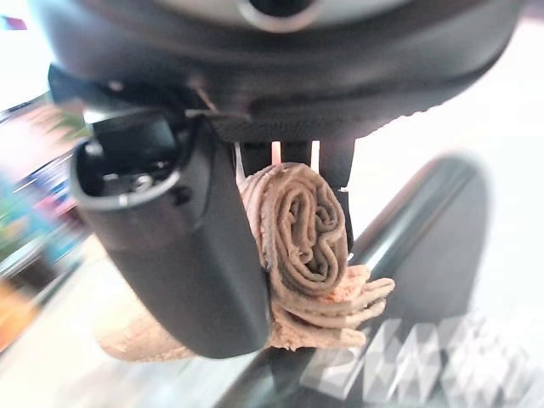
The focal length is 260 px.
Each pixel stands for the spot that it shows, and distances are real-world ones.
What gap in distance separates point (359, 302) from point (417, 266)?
7.2 centimetres

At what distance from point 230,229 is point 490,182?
7.22 inches

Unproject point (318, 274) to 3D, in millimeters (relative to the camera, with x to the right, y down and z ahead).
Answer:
(17, 23, 93)

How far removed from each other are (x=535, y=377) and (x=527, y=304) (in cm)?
3.2

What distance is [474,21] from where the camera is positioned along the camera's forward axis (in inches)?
1.67

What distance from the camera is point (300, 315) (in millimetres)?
93

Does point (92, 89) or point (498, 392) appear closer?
point (92, 89)

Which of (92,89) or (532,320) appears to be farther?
(532,320)

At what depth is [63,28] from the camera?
1.70 inches

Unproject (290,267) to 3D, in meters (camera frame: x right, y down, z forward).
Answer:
(0.007, 0.020, 0.089)

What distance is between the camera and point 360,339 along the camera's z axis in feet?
0.324

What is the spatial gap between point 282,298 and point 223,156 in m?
0.054

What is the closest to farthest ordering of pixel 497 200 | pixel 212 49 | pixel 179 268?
pixel 212 49
pixel 179 268
pixel 497 200

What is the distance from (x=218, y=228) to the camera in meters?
0.068

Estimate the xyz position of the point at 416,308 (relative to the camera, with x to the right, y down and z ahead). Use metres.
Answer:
(0.076, 0.052, 0.135)

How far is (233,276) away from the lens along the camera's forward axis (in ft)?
0.253

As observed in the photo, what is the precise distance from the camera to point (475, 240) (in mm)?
147

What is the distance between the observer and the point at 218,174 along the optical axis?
2.64 inches

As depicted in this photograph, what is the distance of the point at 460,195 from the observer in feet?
0.564

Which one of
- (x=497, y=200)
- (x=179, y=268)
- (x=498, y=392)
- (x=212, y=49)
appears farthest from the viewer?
(x=497, y=200)

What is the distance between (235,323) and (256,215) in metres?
0.036

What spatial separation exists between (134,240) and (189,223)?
0.013m
